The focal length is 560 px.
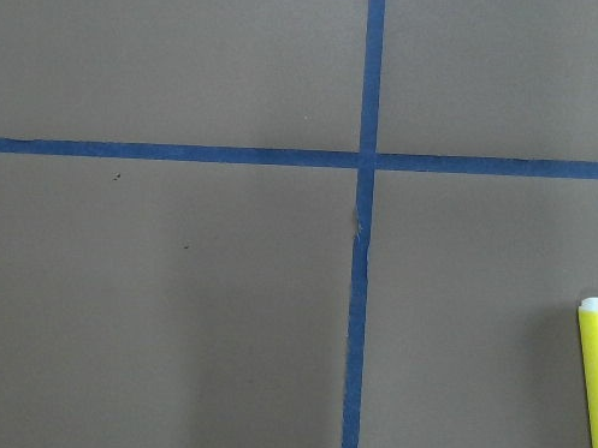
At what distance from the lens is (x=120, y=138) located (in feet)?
1.19

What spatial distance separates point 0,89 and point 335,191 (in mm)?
239

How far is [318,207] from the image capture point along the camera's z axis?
344mm

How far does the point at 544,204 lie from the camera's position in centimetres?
32.6

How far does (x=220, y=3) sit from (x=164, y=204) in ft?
0.45

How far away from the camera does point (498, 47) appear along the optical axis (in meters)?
0.33

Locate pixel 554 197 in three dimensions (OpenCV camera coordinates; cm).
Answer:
(14.9, -1.6, 32.5)

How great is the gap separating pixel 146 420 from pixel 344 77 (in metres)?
0.25

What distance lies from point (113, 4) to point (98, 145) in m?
0.10

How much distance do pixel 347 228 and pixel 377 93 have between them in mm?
86

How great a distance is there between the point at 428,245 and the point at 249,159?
4.82 inches

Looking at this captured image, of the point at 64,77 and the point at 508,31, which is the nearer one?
the point at 508,31

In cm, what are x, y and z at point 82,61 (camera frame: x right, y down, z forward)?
(-14.5, -10.9, 36.6)

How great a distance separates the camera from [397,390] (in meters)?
0.34

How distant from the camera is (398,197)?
13.27 inches

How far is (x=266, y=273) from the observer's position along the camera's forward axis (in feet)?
1.14

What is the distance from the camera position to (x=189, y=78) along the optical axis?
0.36 meters

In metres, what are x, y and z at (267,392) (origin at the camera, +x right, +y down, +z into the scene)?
(-0.019, 0.103, 0.346)

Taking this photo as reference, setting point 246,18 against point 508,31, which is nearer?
point 508,31

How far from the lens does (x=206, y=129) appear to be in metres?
0.35
